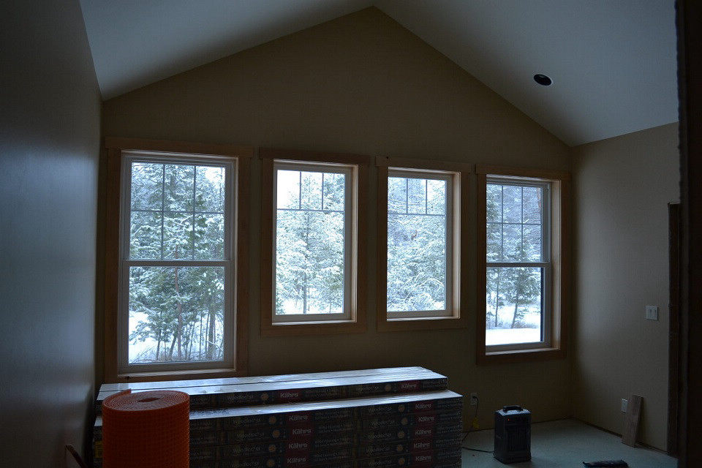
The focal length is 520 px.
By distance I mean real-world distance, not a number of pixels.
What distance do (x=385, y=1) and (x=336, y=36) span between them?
0.52m

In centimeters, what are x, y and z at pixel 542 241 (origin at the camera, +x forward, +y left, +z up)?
(539, -199, -8)

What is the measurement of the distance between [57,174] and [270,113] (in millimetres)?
2633

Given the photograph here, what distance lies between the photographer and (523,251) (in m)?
5.28

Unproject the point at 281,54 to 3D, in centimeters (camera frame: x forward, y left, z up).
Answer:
(432, 58, 149)

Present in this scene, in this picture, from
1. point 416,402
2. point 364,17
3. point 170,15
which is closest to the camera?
point 170,15

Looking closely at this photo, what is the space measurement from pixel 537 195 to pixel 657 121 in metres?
1.28

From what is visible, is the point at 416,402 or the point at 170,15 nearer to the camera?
the point at 170,15

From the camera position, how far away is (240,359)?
13.4 ft

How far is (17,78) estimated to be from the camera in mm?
1156

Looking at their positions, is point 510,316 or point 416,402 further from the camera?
point 510,316

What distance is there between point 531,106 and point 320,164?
222 centimetres

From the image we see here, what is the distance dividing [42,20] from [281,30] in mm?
2962

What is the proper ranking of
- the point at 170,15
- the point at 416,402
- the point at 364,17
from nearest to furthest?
the point at 170,15 < the point at 416,402 < the point at 364,17

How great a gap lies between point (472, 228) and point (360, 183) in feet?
4.04

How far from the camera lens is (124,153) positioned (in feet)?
12.8

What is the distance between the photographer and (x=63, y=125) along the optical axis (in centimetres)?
188

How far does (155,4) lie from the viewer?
8.95 feet

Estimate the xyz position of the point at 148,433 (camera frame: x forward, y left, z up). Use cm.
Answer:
(214, 83, -82)

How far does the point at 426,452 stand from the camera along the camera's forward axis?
3.75 meters

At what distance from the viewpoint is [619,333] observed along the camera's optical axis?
15.9ft

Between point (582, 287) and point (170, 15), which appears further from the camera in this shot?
point (582, 287)

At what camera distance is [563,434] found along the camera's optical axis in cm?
484
